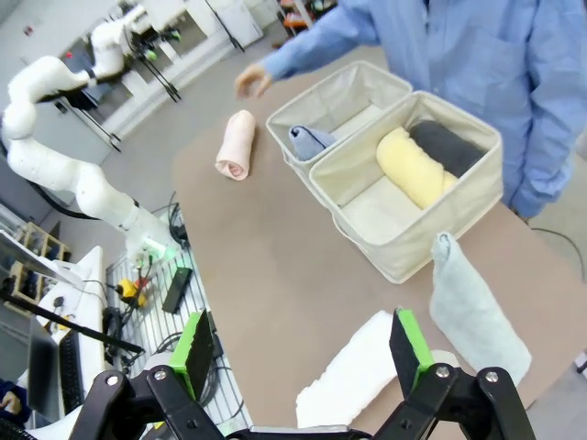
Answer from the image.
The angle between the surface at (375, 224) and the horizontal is 2°.
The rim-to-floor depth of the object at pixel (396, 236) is 13.6 centimetres.
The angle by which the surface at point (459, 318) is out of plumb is 14°.
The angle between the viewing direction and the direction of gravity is 43°.
